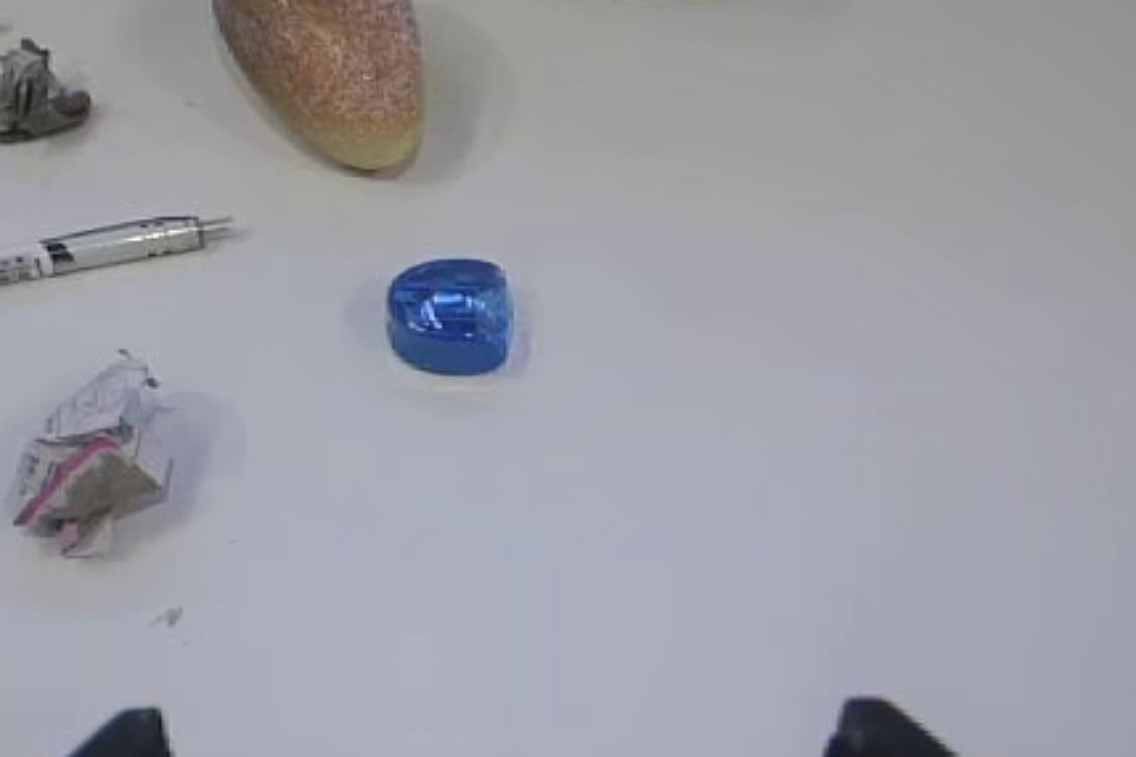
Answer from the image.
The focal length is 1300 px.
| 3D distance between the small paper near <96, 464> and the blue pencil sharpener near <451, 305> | 4.6 inches |
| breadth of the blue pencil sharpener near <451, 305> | 1.5 inches |
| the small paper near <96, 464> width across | 1.9 inches |
